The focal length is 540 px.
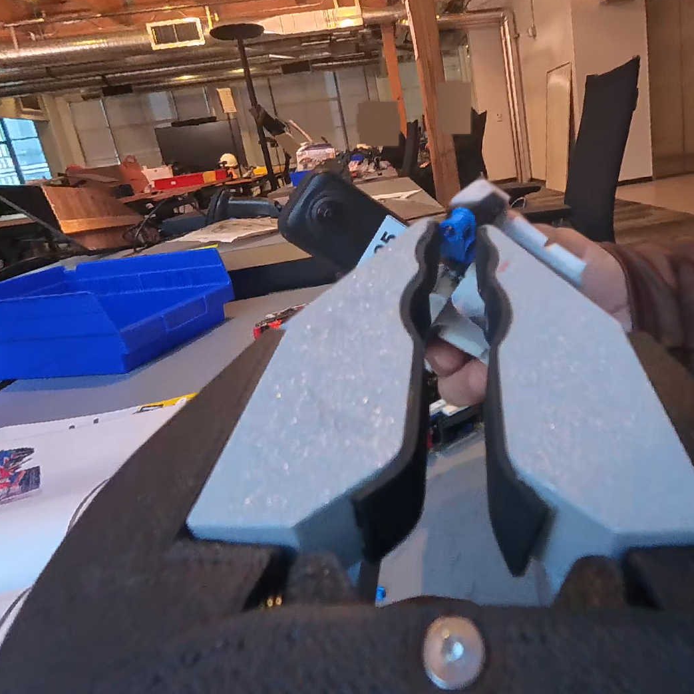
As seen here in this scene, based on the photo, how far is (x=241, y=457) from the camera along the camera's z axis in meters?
0.080

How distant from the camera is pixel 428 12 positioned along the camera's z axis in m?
3.713

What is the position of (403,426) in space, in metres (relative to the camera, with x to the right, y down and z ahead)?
(0.009, 0.011, 0.079)

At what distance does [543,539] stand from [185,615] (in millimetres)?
42

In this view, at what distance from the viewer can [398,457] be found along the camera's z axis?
75 mm

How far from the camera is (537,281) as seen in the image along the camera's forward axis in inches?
3.96

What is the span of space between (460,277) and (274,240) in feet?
2.635

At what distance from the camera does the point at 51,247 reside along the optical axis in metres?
3.863

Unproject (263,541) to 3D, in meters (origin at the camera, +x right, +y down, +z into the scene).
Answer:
(-0.009, 0.022, 0.070)

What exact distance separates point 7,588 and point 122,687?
31.1 cm

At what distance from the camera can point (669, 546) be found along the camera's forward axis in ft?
0.196

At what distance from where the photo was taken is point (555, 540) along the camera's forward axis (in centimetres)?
6.8

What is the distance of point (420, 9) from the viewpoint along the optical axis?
3700 mm

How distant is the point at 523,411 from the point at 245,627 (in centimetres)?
4.3

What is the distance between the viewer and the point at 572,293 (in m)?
0.096

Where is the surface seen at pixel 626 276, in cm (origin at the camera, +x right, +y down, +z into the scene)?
(17.3, -4.3, 30.0)
